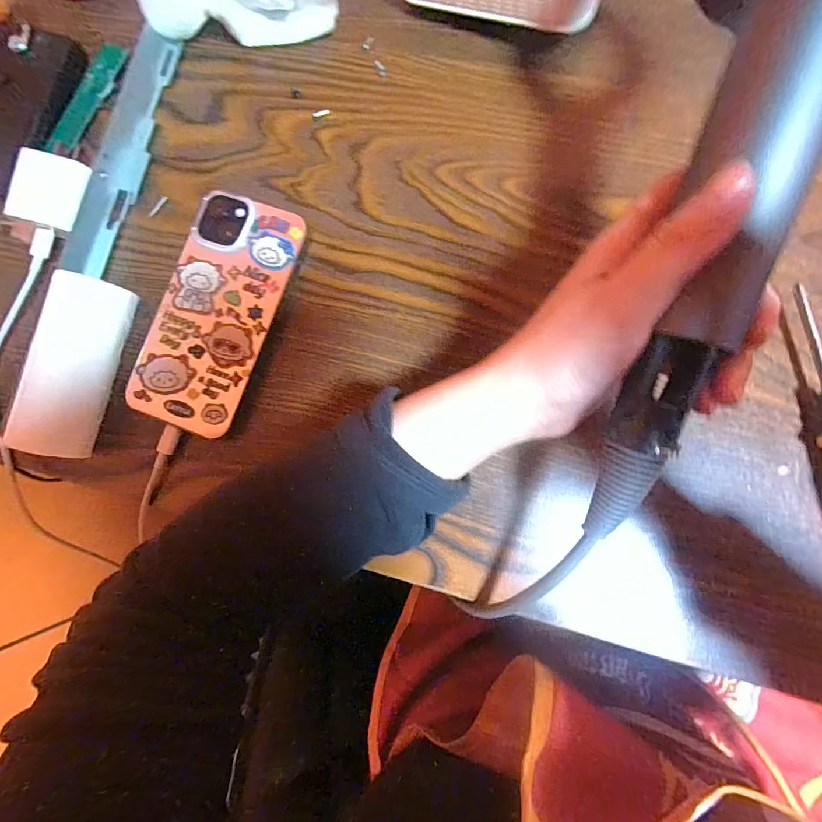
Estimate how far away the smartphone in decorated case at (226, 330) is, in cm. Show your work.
Edges: (261, 203), (170, 426)
Actual span ≈ 14.6 cm
Span in the image = sqrt((261 - 170)^2 + (426 - 203)^2) = 241 px
Focal length ≈ 420 px
Distance = focal length * actual span / span in the image = 420 * 14.6 / 241 = 25.4 cm
